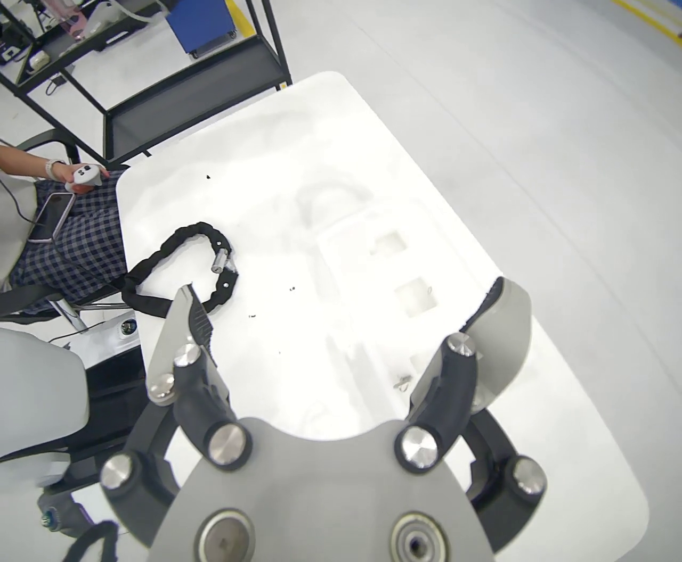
> Find the difference in distance from the camera, point x=241, y=14 versus point x=342, y=196. Measure in inches. Round it.
49 inches
> Which has the larger distance to the camera, point x=550, y=202 or point x=327, y=25?
point x=327, y=25
> Could you estimate how far point x=583, y=497 is from the camera, in inches? Round it.
11 inches
> Which one is less deep in the scene, point x=351, y=269 or point x=349, y=97?
point x=351, y=269
